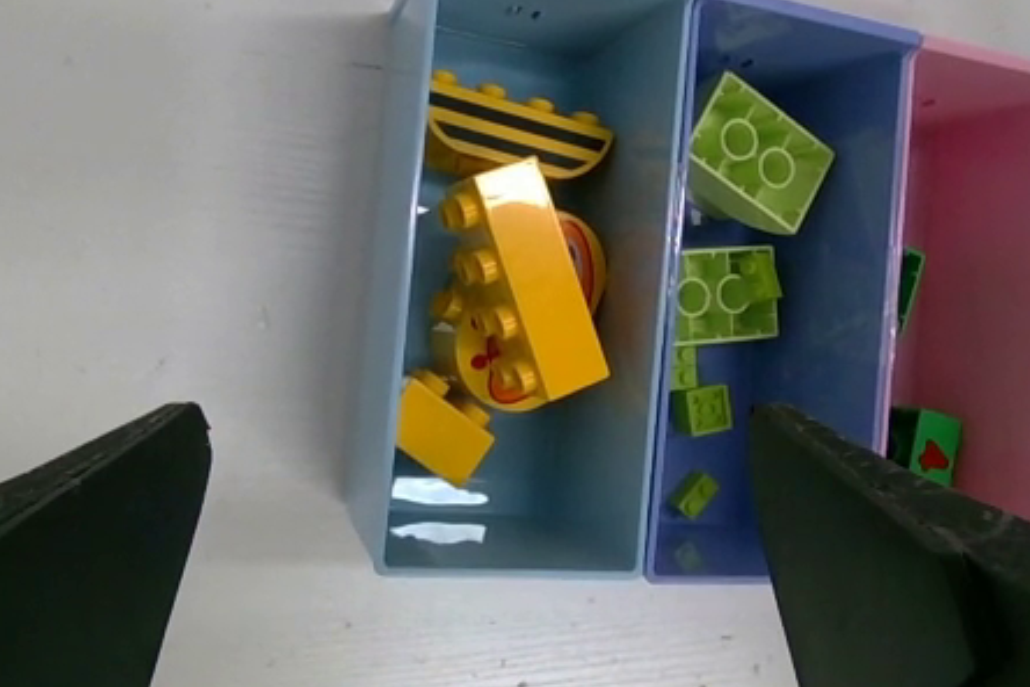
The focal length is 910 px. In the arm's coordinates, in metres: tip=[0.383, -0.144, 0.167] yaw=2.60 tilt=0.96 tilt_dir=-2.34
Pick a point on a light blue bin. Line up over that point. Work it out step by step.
Light blue bin: pixel (574, 26)
Going straight down, the gripper lands at: (378, 400)
Error right in the picture ≈ 0.065 m
Error up in the picture ≈ 0.113 m
Picture right, in the arm's axes = (cos(yaw), sin(yaw)) = (cos(2.60), sin(2.60)) = (-0.857, 0.516)
Picture up, in the arm's axes = (-sin(yaw), cos(yaw)) = (-0.516, -0.857)
Move = error right × picture right + error up × picture up = 0.065 × (-0.857, 0.516) + 0.113 × (-0.516, -0.857) = (-0.114, -0.063) m
Goal = tip + move = (0.383, -0.144) + (-0.114, -0.063) = (0.269, -0.207) m
Length of the move = √((-0.114)² + (-0.063)²) = 0.130 m
Lined up to begin with (within 0.02 m)? 0.130 ≥ 0.02, so no
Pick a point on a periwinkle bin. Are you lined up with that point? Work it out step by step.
Periwinkle bin: pixel (836, 68)
Going straight down, the gripper lands at: (378, 400)
Error right in the picture ≈ 0.153 m
Error up in the picture ≈ 0.103 m
Picture right, in the arm's axes = (cos(yaw), sin(yaw)) = (cos(2.60), sin(2.60)) = (-0.857, 0.516)
Picture up, in the arm's axes = (-sin(yaw), cos(yaw)) = (-0.516, -0.857)
Move = error right × picture right + error up × picture up = 0.153 × (-0.857, 0.516) + 0.103 × (-0.516, -0.857) = (-0.184, -0.009) m
Goal = tip + move = (0.383, -0.144) + (-0.184, -0.009) = (0.199, -0.153) m
Length of the move = √((-0.184)² + (-0.009)²) = 0.184 m
Lined up (within 0.02 m)? 0.184 ≥ 0.02, so no
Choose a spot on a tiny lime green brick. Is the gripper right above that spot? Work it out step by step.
Tiny lime green brick: pixel (759, 165)
Going straight down, the gripper lands at: (378, 400)
Error right in the picture ≈ 0.125 m
Error up in the picture ≈ 0.071 m
Picture right, in the arm's axes = (cos(yaw), sin(yaw)) = (cos(2.60), sin(2.60)) = (-0.857, 0.516)
Picture up, in the arm's axes = (-sin(yaw), cos(yaw)) = (-0.516, -0.857)
Move = error right × picture right + error up × picture up = 0.125 × (-0.857, 0.516) + 0.071 × (-0.516, -0.857) = (-0.144, 0.004) m
Goal = tip + move = (0.383, -0.144) + (-0.144, 0.004) = (0.239, -0.140) m
Length of the move = √((-0.144)² + 0.004²) = 0.144 m
Lined up (within 0.02 m)? 0.144 ≥ 0.02, so no
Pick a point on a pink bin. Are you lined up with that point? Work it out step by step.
Pink bin: pixel (996, 138)
Going straight down, the gripper lands at: (378, 400)
Error right in the picture ≈ 0.228 m
Error up in the picture ≈ 0.088 m
Picture right, in the arm's axes = (cos(yaw), sin(yaw)) = (cos(2.60), sin(2.60)) = (-0.857, 0.516)
Picture up, in the arm's axes = (-sin(yaw), cos(yaw)) = (-0.516, -0.857)
Move = error right × picture right + error up × picture up = 0.228 × (-0.857, 0.516) + 0.088 × (-0.516, -0.857) = (-0.241, 0.042) m
Goal = tip + move = (0.383, -0.144) + (-0.241, 0.042) = (0.142, -0.102) m
Length of the move = √((-0.241)² + 0.042²) = 0.245 m
Lined up (within 0.02 m)? 0.245 ≥ 0.02, so no
